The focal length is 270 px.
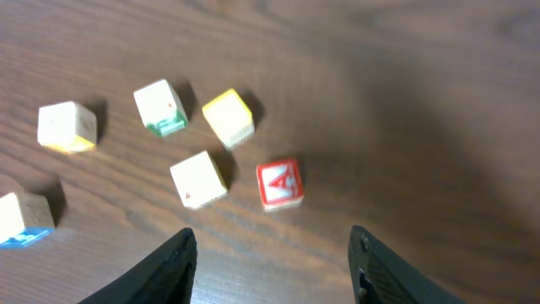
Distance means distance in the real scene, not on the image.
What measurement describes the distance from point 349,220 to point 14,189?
286mm

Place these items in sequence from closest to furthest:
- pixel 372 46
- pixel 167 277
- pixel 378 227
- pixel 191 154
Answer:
pixel 167 277, pixel 378 227, pixel 191 154, pixel 372 46

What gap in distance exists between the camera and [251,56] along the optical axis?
265 millimetres

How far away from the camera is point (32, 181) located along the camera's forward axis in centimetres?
23.7

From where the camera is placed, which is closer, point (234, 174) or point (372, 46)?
point (234, 174)

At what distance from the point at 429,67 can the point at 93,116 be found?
31.1 centimetres

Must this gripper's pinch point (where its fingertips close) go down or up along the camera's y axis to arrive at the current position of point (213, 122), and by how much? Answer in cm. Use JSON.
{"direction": "up", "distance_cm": 5.7}

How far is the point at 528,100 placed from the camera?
0.780ft

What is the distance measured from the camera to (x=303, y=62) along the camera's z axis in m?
0.260

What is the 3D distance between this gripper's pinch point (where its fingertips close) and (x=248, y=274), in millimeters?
128

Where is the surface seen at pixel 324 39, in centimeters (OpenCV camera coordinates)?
(5.6, -10.9, 26.7)

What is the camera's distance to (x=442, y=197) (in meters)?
0.217

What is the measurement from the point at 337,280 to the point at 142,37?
0.288 meters

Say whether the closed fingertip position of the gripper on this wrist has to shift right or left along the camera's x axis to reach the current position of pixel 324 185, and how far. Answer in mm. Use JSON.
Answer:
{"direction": "right", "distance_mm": 47}

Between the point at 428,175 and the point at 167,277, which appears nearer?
the point at 167,277

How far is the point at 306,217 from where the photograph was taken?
8.58 inches

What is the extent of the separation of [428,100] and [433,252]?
129 millimetres

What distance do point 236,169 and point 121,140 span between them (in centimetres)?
10.8

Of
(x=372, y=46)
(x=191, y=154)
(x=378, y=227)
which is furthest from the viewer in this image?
(x=372, y=46)

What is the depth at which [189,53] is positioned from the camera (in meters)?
0.269

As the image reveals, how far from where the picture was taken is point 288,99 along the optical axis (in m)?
0.250

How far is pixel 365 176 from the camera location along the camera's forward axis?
225 millimetres

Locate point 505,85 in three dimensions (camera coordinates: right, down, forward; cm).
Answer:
(21.4, -5.8, 24.3)

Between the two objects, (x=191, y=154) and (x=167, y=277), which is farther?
(x=191, y=154)

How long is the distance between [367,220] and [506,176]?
0.395 ft

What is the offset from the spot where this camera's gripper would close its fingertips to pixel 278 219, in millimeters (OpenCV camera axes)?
(9, 20, 123)

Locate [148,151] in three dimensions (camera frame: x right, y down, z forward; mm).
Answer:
(-104, 1, 241)
